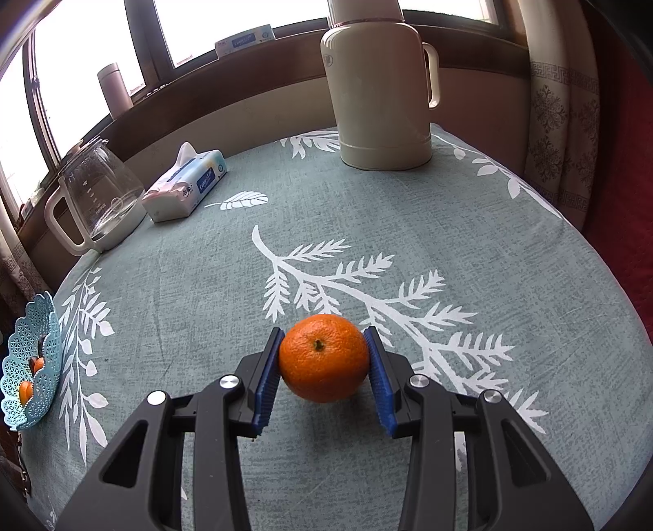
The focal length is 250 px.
Out of the surface at 262,155 and the surface at 296,304, which is closer in? -> the surface at 296,304
Could you check if the surface at 385,285 is closer to the camera than 12 cm? Return a boolean. -> false
Tell me the distance from the viewpoint to the surface at 143,90. Answer in centimeters. -> 42.5 cm
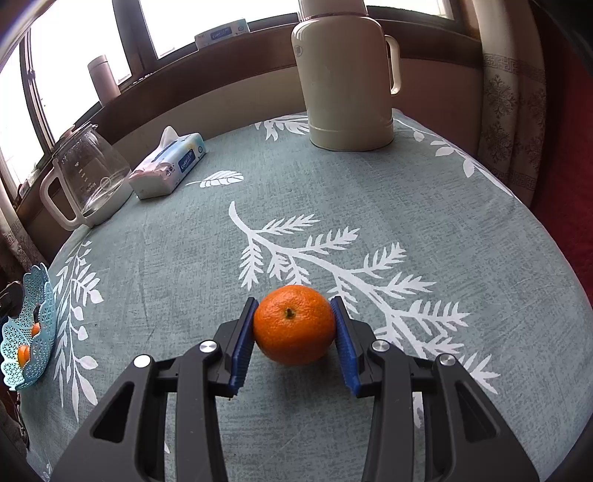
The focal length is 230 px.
Out of the surface at 184,299 and the surface at 309,353, which is closer in? -> the surface at 309,353
Could you check if the surface at 446,199 is closer to the camera than 8 cm? Return a boolean. -> false
Tell me the distance from the viewpoint to the surface at 249,328. Answer in centimeters. -> 9.5 cm
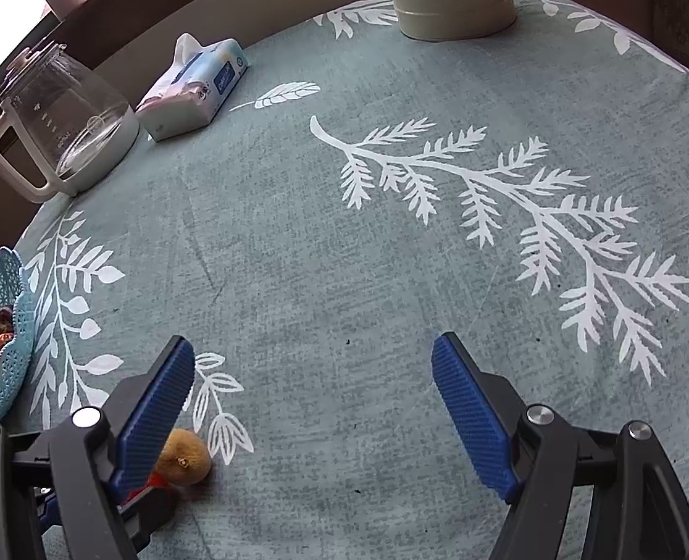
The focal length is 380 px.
Out of the surface at 292,379 and the surface at 409,201, which is closer in? -> the surface at 292,379
Could you check if the surface at 94,9 is closer to the camera than 18 cm? Return a boolean. -> false
Tell me the distance from the viewpoint to the surface at 92,398. Answer in centimeters. -> 19.9 cm
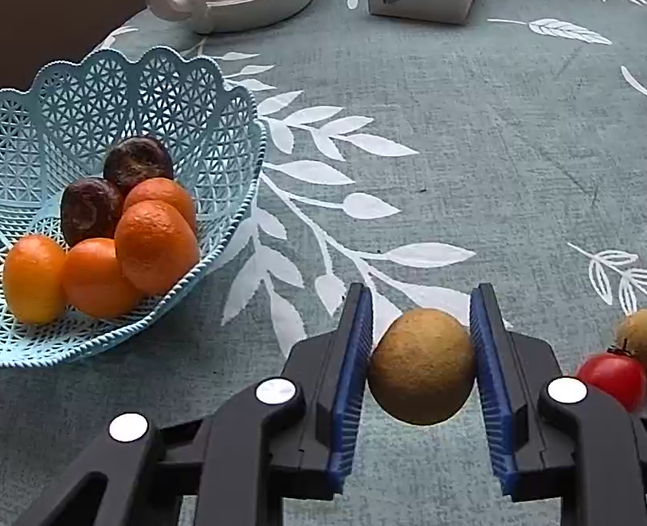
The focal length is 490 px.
Out of the surface at 438,297 and the surface at 216,210, which is closer in? -> the surface at 438,297
Could you check if the surface at 539,492 is closer to the camera than 10 cm? Return a boolean. -> true
Tell me the distance from the viewpoint to the surface at 415,302. Answer in centimeters. -> 21.3 cm
